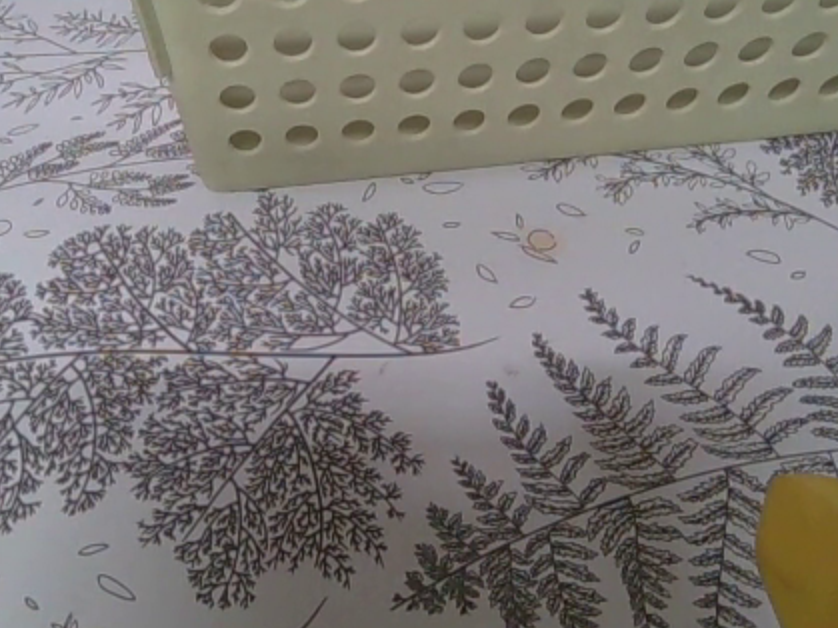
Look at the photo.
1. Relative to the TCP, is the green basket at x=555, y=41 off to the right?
yep
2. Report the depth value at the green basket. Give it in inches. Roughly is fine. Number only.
7
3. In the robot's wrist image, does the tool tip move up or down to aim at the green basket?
up
